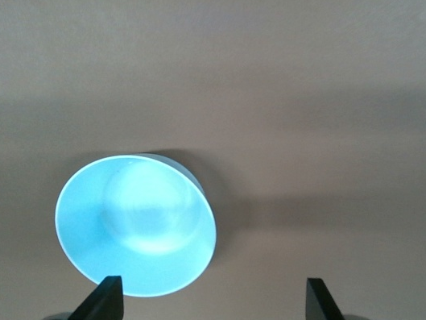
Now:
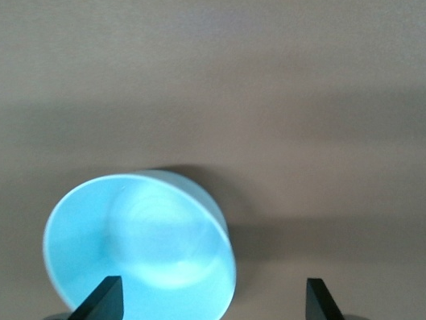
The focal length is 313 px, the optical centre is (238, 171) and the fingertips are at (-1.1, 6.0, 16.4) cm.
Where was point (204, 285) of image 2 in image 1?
[186, 251]
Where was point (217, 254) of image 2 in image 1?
[198, 225]
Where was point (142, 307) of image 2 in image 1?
[133, 269]
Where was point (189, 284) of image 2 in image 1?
[173, 251]
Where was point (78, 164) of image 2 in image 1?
[78, 148]
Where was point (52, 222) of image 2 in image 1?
[62, 197]
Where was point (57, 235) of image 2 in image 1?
[65, 209]
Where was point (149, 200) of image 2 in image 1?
[141, 179]
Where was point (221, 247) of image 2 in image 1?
[201, 219]
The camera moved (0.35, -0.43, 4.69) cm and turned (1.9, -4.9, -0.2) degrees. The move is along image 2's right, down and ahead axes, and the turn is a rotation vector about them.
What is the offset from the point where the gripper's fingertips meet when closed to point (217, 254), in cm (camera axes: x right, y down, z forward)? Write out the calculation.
In image 1: (198, 225)
Lens distortion: small
Corrected for the turn = (198, 225) rotated by (-1.9, 4.9, 0.2) degrees = (225, 235)
Parallax in y = 235 - 254 = -19 px
Pixels from centre = 235 - 171 = 64 px
Depth = (focal length · move down - pixels from centre · move ahead) / parallax = (313 · (-0.43) - 64 · 4.69) / (-19) = (-134.59 - 300.16) / (-19) = -434.75 / (-19) = 22.9 cm
Right of the camera = (x - centre x) · depth / focal length = (217 - 238) · 22.9 / 313 = -1.5 cm
Down from the camera = (y - centre y) · depth / focal length = (254 - 171) · 22.9 / 313 = 6.1 cm
From the fingertips = (right, down, depth) - fingertips = (-1.5, 6.1, 22.9) - (-1.1, 6.0, 16.4) = (-0.4, 0.1, 6.5) cm
Is that point where the fingertips would close? no
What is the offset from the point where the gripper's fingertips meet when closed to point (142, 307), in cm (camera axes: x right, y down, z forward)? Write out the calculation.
In image 1: (133, 269)
Lens distortion: small
Corrected for the turn = (133, 269) rotated by (-1.9, 4.9, 0.2) degrees = (161, 278)
Parallax in y = 278 - 307 = -29 px
Pixels from centre = 278 - 171 = 107 px
Depth = (focal length · move down - pixels from centre · move ahead) / parallax = (313 · (-0.43) - 107 · 4.69) / (-29) = (-134.59 - 501.83) / (-29) = -636.42 / (-29) = 21.9 cm
Right of the camera = (x - centre x) · depth / focal length = (142 - 238) · 21.9 / 313 = -6.7 cm
Down from the camera = (y - centre y) · depth / focal length = (307 - 171) · 21.9 / 313 = 9.5 cm
From the fingertips = (right, down, depth) - fingertips = (-6.7, 9.5, 21.9) - (-1.1, 6.0, 16.4) = (-5.6, 3.5, 5.5) cm
Is that point where the fingertips would close? no
